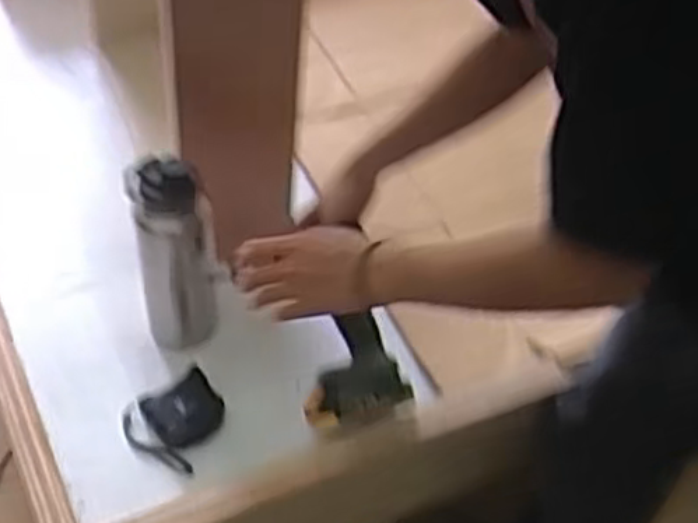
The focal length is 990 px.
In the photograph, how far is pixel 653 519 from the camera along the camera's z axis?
1.26 m

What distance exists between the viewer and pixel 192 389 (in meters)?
1.12

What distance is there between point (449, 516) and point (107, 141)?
0.78 m

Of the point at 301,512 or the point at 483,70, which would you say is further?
the point at 301,512

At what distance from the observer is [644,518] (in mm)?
1273

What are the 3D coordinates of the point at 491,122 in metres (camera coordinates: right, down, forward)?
(0.148, -0.145, 1.036)

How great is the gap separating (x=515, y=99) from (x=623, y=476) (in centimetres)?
52.5

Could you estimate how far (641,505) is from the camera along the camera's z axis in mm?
1269

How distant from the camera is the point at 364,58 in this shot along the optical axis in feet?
5.52

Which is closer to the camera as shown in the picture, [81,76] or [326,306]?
[326,306]

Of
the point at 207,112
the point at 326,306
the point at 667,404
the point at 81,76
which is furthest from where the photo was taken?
the point at 81,76

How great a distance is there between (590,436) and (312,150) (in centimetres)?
58.7

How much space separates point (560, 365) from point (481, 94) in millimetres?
358

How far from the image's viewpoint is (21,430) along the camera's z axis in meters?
1.06

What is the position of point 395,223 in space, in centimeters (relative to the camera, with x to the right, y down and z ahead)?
(5.4, -4.5, 115.8)

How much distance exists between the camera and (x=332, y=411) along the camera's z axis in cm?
109.2

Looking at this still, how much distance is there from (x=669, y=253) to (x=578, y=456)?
1.029 feet

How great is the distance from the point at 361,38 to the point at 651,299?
0.80 m

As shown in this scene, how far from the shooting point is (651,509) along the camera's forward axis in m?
1.27

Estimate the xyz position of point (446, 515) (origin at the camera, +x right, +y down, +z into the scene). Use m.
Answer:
(0.134, 0.349, 1.365)

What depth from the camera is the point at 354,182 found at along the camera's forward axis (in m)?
1.10

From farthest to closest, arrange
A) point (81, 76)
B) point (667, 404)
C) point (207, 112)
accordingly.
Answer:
1. point (81, 76)
2. point (667, 404)
3. point (207, 112)
